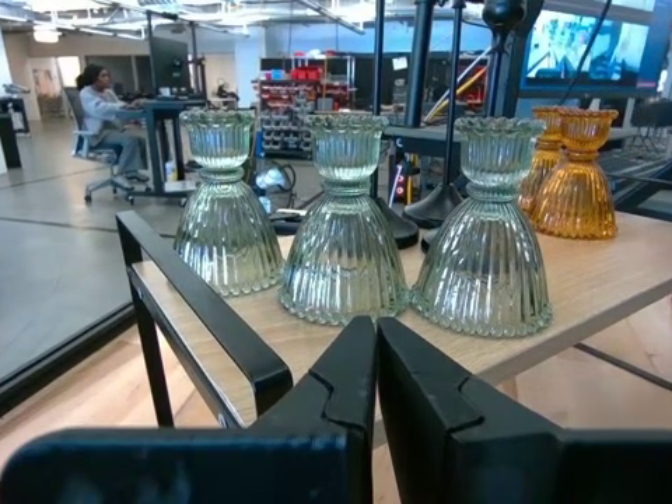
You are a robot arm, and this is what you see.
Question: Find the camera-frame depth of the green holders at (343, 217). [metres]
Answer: Approximately 0.200 metres.

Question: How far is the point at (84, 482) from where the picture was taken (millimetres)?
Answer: Depth: 36 millimetres.

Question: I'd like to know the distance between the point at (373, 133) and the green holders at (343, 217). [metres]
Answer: Close to 0.038 metres.

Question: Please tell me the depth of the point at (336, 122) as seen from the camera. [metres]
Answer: The depth is 0.194 metres.

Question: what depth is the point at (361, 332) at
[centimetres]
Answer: Looks like 9.6 centimetres.

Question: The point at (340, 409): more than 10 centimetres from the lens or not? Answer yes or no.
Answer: no

